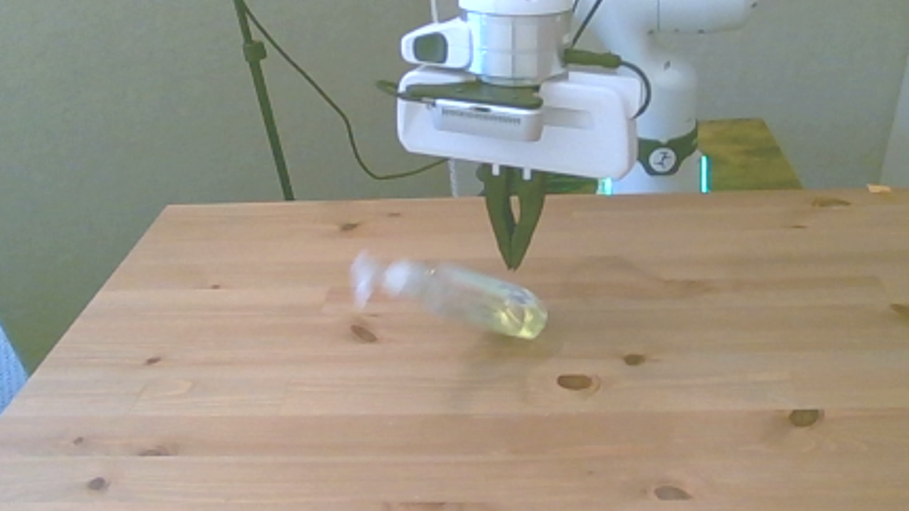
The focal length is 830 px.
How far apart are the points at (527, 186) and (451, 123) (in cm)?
8.1
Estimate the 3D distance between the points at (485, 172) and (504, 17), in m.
0.141
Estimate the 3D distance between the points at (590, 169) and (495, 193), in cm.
9.1
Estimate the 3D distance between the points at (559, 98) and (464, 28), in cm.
8.8
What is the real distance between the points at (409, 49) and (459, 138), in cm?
8.1
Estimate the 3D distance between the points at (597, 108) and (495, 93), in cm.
7.9
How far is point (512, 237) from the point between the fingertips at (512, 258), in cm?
2.9
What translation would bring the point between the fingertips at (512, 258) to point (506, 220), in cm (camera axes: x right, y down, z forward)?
-0.5, -3.2, -2.8
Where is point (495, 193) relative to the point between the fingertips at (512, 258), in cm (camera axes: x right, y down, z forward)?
-1.3, -5.5, -3.6
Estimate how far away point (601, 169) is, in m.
0.648
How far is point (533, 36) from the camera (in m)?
0.604
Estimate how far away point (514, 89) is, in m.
0.632
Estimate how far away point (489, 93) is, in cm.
63.9
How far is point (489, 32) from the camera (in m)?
0.603
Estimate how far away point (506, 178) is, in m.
0.689
